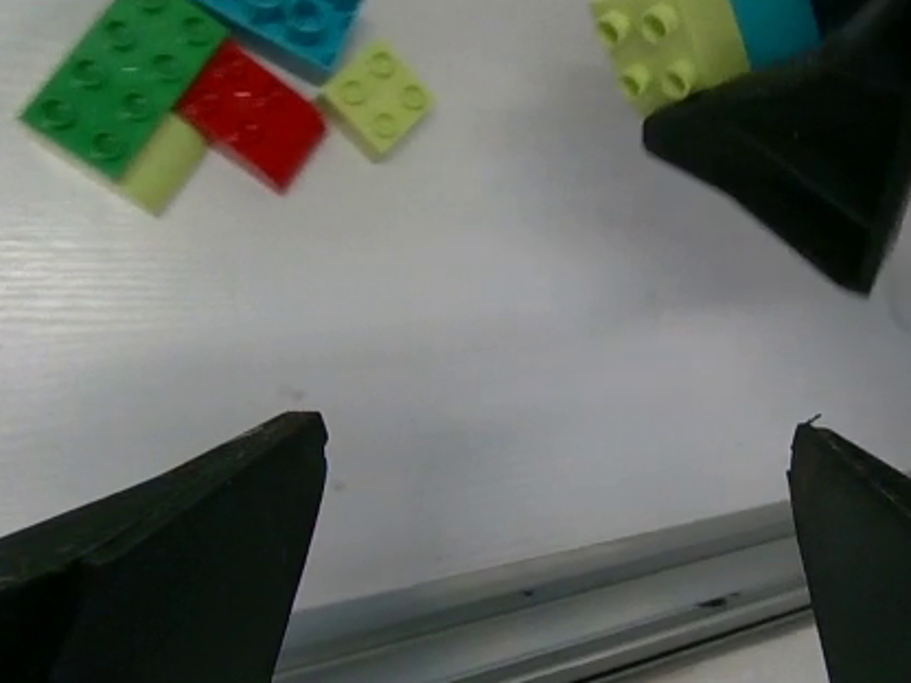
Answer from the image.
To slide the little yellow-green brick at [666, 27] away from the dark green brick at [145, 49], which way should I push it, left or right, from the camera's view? right
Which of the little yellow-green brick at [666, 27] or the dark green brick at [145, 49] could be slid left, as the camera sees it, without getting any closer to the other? the dark green brick
